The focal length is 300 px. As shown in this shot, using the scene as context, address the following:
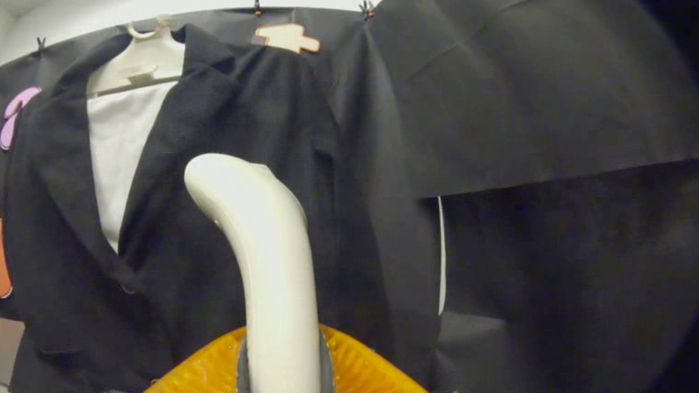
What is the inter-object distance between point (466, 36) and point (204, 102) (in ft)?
1.927

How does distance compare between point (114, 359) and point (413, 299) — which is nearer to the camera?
point (114, 359)

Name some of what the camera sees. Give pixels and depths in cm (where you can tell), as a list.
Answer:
- cream garment steamer [267,305]
- pale hanger [145,62]
- dark jacket [177,211]: 21.6 cm
- white shirt [123,149]: 21.0 cm

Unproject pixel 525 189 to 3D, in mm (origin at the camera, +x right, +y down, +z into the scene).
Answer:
(371, -22, 533)

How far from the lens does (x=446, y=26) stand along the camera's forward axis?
562mm

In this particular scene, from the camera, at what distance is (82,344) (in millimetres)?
146

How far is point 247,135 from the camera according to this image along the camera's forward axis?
0.836ft

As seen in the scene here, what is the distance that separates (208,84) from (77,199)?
0.565ft

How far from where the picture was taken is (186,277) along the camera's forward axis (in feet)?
0.674

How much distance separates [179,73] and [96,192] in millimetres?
167

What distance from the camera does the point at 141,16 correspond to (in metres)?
0.586

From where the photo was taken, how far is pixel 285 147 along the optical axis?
10.47 inches

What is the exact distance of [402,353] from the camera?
0.740 meters

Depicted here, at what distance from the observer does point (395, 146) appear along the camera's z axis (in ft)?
2.765

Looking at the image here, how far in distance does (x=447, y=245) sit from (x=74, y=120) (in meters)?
0.873

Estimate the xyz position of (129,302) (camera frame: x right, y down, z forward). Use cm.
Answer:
(-17.6, 10.1, 17.7)

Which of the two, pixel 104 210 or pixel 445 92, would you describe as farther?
pixel 445 92

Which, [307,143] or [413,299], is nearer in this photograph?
[307,143]
